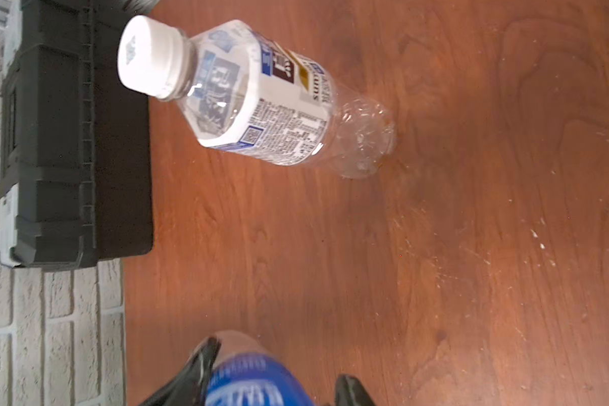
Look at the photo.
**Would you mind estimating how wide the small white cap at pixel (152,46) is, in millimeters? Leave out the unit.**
32

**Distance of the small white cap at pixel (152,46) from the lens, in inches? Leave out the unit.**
5.7

